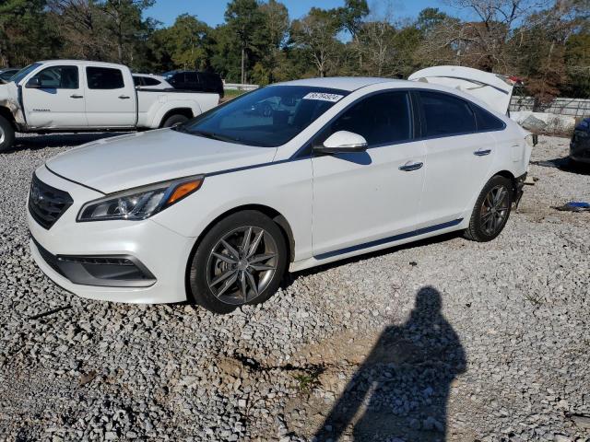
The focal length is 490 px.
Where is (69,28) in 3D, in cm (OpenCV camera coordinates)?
(-1449, -1241, 3119)

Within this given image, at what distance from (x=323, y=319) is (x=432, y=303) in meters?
0.99

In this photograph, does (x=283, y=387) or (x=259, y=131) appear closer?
(x=283, y=387)

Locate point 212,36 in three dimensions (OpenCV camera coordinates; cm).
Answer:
(-1168, -2617, 6869)

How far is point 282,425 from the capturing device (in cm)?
250

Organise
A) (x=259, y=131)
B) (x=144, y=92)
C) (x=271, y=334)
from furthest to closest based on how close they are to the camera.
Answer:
(x=144, y=92)
(x=259, y=131)
(x=271, y=334)

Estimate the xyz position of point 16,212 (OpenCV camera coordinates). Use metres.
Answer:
(-3.21, -0.10, 5.59)

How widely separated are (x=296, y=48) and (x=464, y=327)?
56618mm

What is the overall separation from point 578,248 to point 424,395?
3472 mm

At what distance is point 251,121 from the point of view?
4254 mm

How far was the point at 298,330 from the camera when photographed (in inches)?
135

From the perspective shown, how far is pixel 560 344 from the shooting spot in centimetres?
342

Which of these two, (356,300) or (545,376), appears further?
(356,300)

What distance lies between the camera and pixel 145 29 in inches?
1601

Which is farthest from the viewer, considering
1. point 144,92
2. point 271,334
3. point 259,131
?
point 144,92

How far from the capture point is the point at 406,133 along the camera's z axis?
4.27m

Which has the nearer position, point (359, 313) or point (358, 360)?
point (358, 360)

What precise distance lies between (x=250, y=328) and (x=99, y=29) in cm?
3547

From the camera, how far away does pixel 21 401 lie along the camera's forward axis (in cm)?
258

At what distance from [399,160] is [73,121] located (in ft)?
27.6

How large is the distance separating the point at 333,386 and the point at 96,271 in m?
1.66

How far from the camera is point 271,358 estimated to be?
122 inches

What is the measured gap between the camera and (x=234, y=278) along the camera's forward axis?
3439 mm
